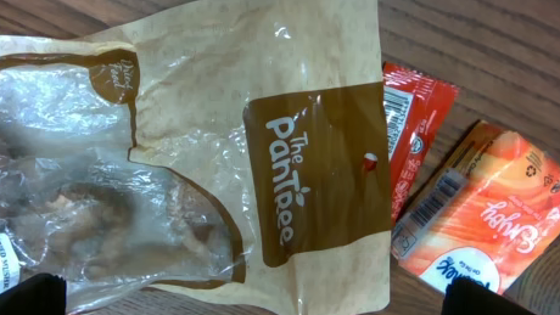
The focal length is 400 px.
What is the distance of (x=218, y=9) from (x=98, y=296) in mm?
133

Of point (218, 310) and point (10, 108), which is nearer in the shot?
point (10, 108)

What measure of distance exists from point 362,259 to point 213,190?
0.079 metres

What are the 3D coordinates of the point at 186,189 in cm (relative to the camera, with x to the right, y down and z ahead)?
(-3.8, 1.3, 16.0)

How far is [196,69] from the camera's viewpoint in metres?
0.151

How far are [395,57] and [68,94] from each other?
13.8 centimetres

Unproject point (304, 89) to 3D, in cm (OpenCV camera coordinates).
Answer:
(1.0, -2.7, 15.6)

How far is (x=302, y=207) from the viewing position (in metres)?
0.170

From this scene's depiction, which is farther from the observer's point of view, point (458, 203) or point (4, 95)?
point (458, 203)

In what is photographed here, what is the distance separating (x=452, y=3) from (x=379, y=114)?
0.056 metres

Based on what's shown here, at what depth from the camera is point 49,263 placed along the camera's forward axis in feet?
0.517

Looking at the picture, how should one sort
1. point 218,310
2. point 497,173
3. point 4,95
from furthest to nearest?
point 218,310, point 497,173, point 4,95

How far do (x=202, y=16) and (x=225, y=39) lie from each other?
1.6 centimetres

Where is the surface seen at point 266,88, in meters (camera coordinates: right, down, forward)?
(-0.006, -0.026, 0.150)

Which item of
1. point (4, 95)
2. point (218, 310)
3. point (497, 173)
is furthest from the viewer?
point (218, 310)

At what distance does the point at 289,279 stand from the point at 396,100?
9.1cm

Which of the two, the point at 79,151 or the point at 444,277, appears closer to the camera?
the point at 79,151

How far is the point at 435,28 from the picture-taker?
172 millimetres

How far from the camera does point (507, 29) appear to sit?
17.6 centimetres

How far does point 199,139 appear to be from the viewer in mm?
153

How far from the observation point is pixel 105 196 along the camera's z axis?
161mm

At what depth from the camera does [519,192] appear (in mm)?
171

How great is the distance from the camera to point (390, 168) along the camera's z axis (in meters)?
0.179
